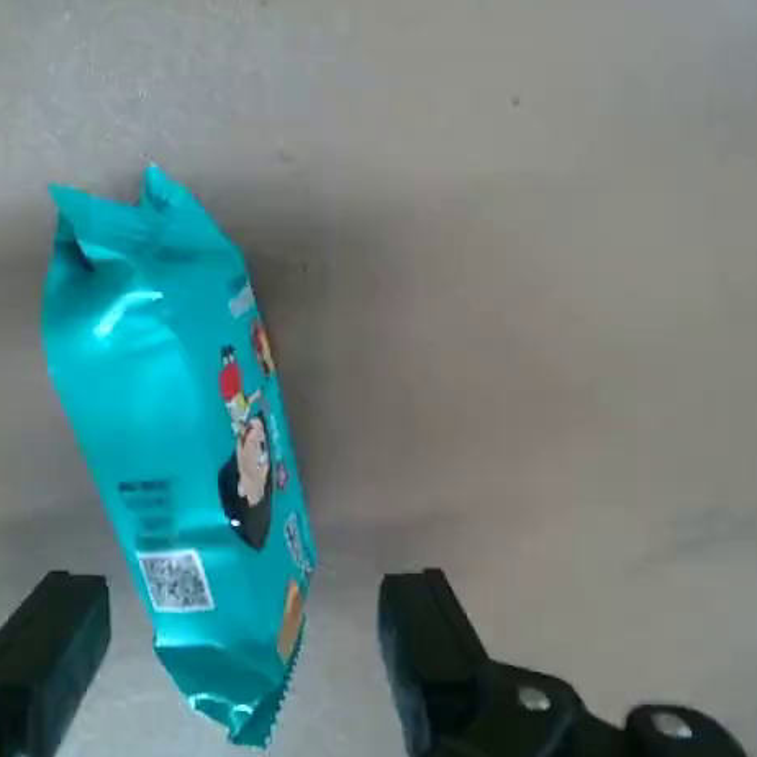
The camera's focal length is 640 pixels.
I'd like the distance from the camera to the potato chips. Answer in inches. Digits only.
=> 5.0
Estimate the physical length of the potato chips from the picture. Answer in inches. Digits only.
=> 4.8
